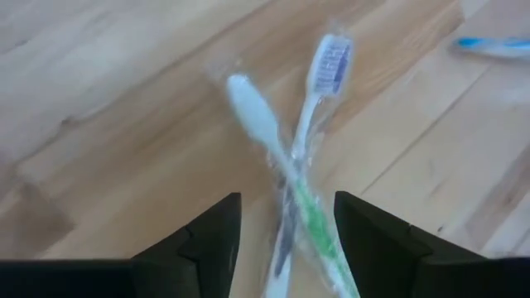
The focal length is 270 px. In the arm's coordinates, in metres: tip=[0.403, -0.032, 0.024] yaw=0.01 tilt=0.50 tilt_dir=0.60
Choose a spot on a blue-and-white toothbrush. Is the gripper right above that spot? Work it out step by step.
Blue-and-white toothbrush: pixel (508, 48)
Spot straight below the gripper: (260, 183)
Error right in the picture ≈ 0.191 m
Error up in the picture ≈ 0.087 m
Picture right, in the arm's axes = (cos(yaw), sin(yaw)) = (cos(0.01), sin(0.01)) = (1.000, 0.010)
Picture up, in the arm's axes = (-sin(yaw), cos(yaw)) = (-0.010, 1.000)
Move = error right × picture right + error up × picture up = 0.191 × (1.000, 0.010) + 0.087 × (-0.010, 1.000) = (0.190, 0.089) m
Goal = tip + move = (0.403, -0.032) + (0.190, 0.089) = (0.593, 0.057) m
Length of the move = √(0.190² + 0.089²) = 0.210 m
Lined up (within 0.02 m)? 0.210 ≥ 0.02, so no
